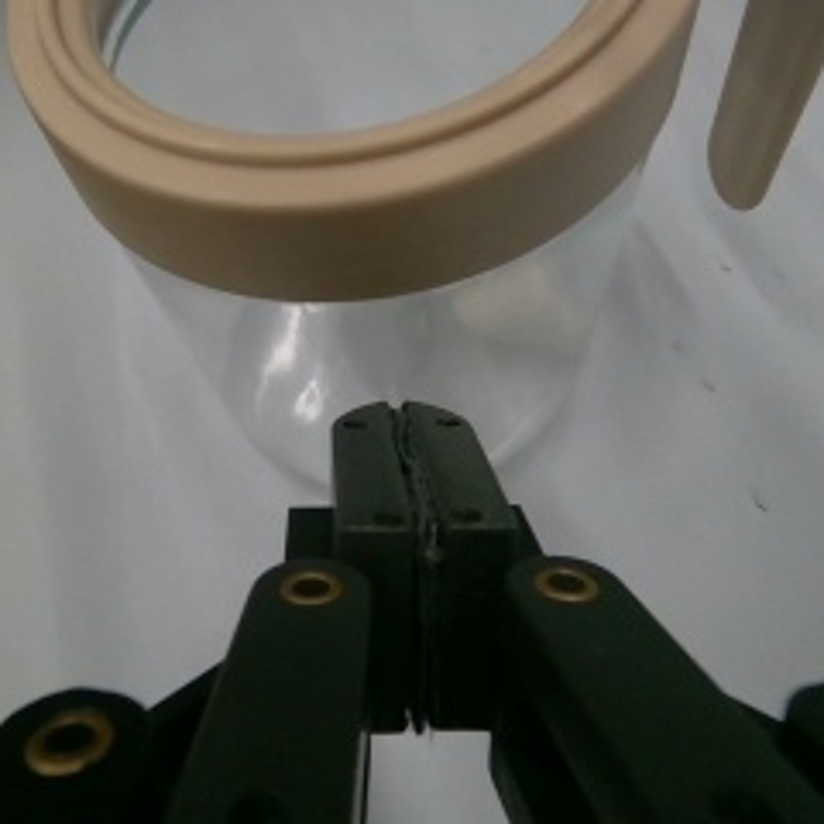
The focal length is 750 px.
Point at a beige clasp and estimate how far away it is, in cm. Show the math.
Pixel: (770, 87)
Endpoints: (729, 75), (801, 108)
Size in the image = √((801 − 729)² + (108 − 75)²) = 79 px
Physical size ≈ 1.3 cm
Distance from the camera = focal length × physical size ÷ size in the image = 750 × 1.3 ÷ 79 = 12.3 cm
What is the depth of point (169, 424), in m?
0.167
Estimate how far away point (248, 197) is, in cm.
6.9
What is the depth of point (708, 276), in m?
0.162
